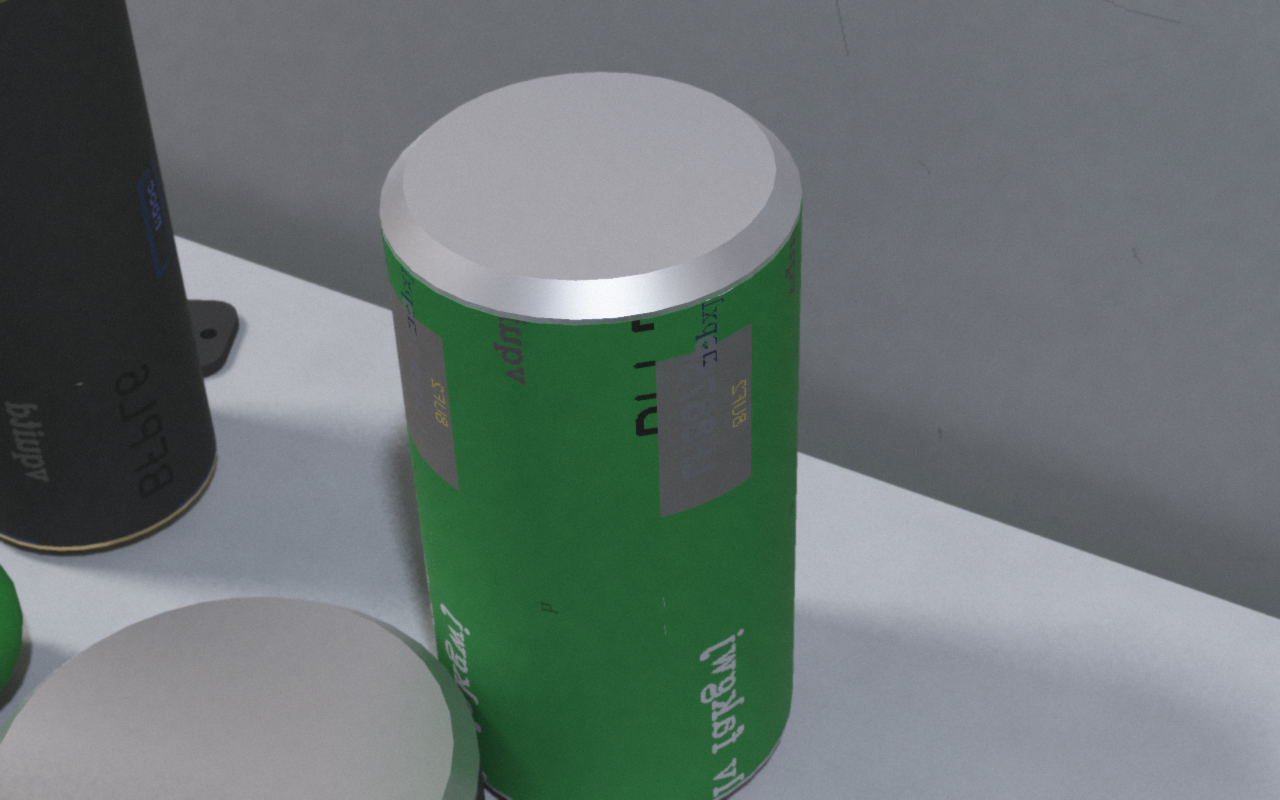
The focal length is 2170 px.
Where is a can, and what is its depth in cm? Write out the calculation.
Location: (604, 428)
Edge pixels: (408, 436), (797, 436)
Span in the image = 797 - 408 = 389 px
Physical span ~ 6.4 cm
Depth = focal length * physical span / span in the image = 2170 * 6.4 / 389 = 35.7 cm
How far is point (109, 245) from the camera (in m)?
0.41
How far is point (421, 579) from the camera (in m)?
0.44
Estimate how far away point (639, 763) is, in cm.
37.6
